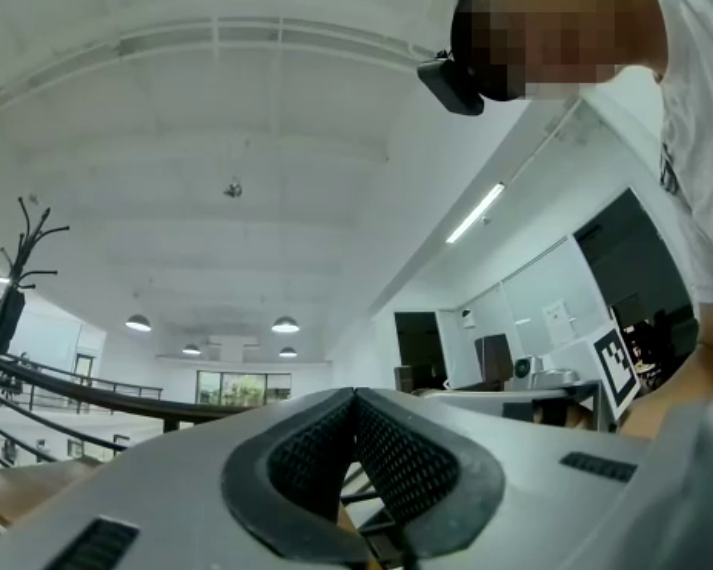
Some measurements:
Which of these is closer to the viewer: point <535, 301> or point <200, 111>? point <200, 111>
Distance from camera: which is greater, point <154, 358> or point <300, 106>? point <154, 358>
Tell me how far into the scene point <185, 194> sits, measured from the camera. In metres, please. 3.26
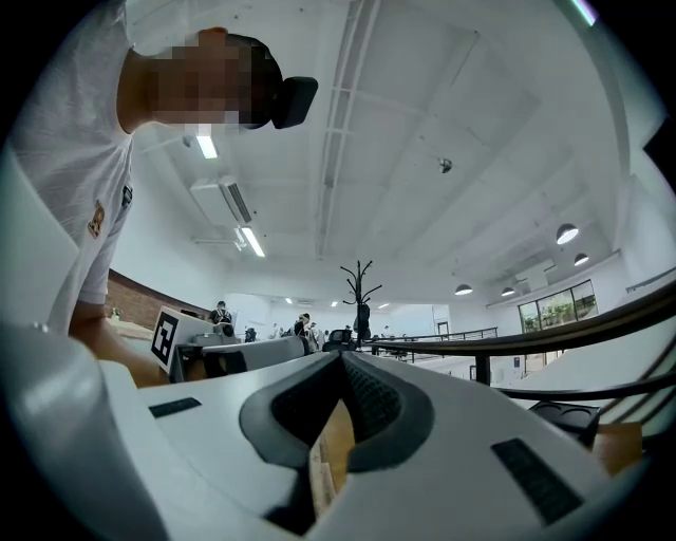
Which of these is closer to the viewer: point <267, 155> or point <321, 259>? point <267, 155>
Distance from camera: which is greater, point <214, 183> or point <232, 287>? point <232, 287>
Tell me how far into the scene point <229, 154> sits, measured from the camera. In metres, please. 2.09
